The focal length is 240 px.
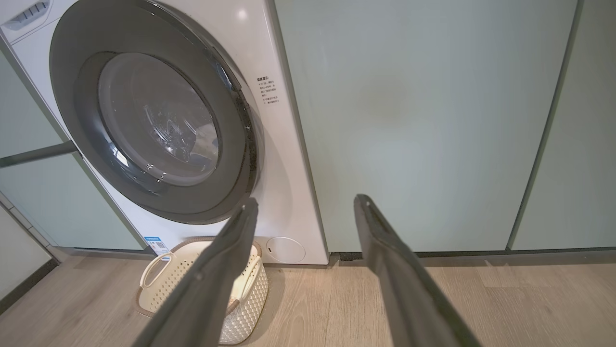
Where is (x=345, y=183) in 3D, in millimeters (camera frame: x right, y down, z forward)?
(83, 22, 486)

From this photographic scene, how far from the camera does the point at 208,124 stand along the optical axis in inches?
18.72

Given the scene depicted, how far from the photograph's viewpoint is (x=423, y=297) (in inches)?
2.36

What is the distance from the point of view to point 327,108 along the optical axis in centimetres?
40.9

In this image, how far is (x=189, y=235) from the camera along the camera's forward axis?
68.4 cm

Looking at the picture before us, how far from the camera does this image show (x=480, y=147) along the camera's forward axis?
0.40 meters

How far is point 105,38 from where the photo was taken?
400mm

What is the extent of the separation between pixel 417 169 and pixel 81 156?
0.83 m

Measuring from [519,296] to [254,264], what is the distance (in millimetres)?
601

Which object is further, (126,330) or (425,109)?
(126,330)

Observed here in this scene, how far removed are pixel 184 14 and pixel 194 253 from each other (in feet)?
1.94

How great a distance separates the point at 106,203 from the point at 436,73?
89.1 centimetres

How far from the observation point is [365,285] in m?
0.59

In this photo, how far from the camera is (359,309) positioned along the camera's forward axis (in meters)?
0.54

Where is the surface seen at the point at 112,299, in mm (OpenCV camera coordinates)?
(-640, 420, 748)

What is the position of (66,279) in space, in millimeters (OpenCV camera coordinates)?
(-965, 433, 893)

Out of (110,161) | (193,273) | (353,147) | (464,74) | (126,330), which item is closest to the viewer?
(193,273)

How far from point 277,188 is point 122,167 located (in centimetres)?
39.2

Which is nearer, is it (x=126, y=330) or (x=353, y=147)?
(x=353, y=147)

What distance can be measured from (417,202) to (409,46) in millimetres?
298

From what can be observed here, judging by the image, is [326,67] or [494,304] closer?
[326,67]

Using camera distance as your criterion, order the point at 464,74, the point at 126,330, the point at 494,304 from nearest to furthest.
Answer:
the point at 464,74 < the point at 494,304 < the point at 126,330

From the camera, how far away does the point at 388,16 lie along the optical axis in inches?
12.73
